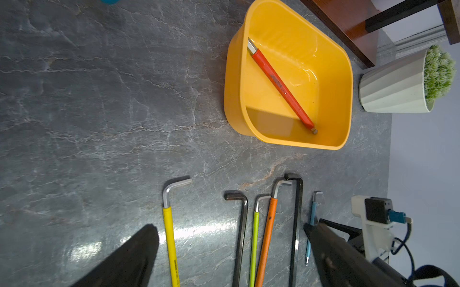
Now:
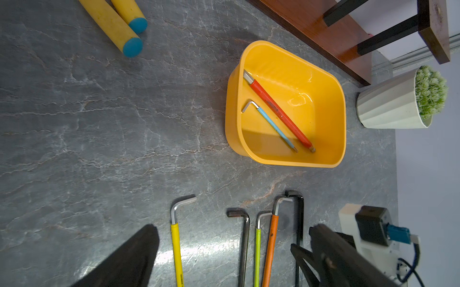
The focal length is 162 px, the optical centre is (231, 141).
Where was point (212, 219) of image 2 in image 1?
[208, 202]
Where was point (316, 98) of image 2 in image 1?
[321, 76]
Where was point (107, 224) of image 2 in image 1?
[88, 208]
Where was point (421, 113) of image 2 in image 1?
[426, 96]
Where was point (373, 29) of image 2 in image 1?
[383, 4]
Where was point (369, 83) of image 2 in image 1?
[373, 64]
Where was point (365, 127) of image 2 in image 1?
[365, 111]
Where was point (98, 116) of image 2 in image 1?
[70, 79]
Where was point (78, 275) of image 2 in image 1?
[55, 264]
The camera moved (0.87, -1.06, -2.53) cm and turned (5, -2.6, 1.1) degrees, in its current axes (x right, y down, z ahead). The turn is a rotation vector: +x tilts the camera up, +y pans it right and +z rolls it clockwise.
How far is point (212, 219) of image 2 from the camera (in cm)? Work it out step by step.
Same point in image 1: (208, 202)
Lens distortion: small, but non-square pixels can throw off triangulation
Estimated depth: about 24.2 cm
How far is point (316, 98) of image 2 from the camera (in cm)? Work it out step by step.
Same point in image 1: (321, 76)
Lens distortion: small
Corrected for the turn = (321, 76) rotated by (-5, 2.6, -1.1) degrees = (327, 89)
Parallax in x = 327 - 316 = 11 px
Pixels from centre = 327 - 231 = 96 px
Depth = (focal length * move right - pixels from centre * move ahead) / parallax = (162 * 0.87 - 96 * (-2.53)) / 11 = (140.94 - (-242.88)) / 11 = 383.82 / 11 = 34.9 cm
